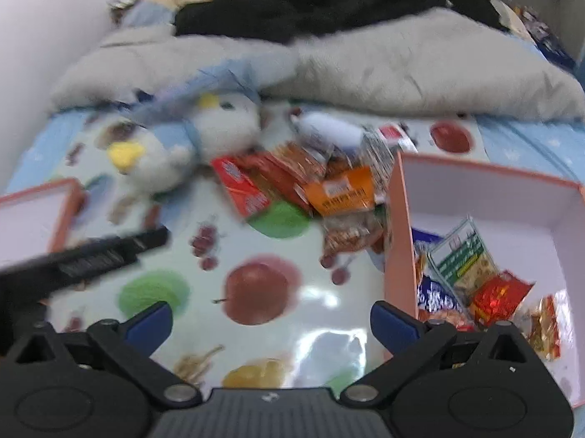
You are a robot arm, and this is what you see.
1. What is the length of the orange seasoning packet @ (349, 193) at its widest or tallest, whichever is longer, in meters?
Maybe 0.090 meters.
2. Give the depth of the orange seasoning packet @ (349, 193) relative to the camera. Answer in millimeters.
403 millimeters.
